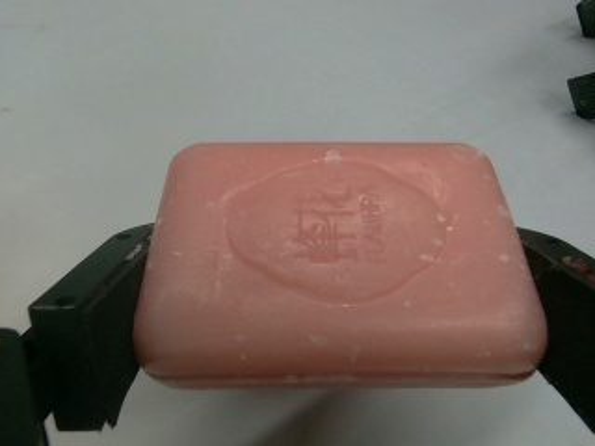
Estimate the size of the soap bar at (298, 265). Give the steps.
Actual size ≈ 6.7 cm
Edges: (147, 265), (527, 265)
Size in pixels = 527 - 147 = 380 px
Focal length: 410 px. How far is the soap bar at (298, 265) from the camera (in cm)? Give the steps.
Distance from the camera = focal length × actual size / size in pixels = 410 × 6.7 / 380 = 7.2 cm
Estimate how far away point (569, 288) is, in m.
0.069
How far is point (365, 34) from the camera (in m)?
0.243
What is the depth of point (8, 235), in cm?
16.0
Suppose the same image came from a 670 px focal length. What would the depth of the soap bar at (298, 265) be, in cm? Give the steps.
Distance from the camera = focal length × actual size / size in pixels = 670 × 6.7 / 380 = 11.8 cm
